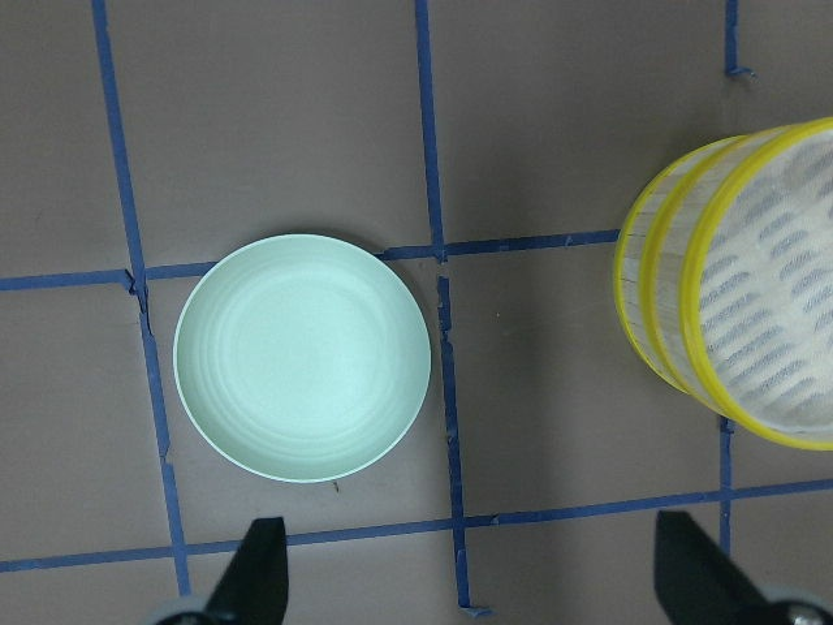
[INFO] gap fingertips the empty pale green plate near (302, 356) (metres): 0.352
